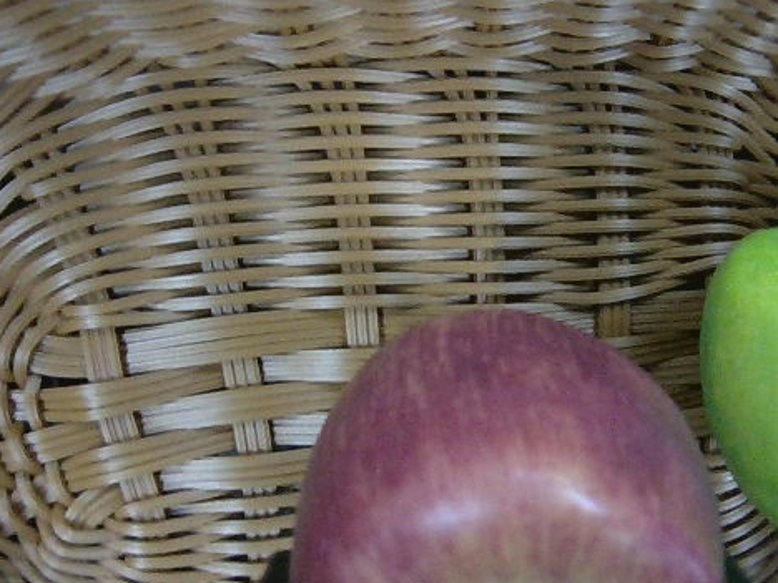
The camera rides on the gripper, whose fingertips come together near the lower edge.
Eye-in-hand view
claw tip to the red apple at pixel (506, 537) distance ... 53 mm
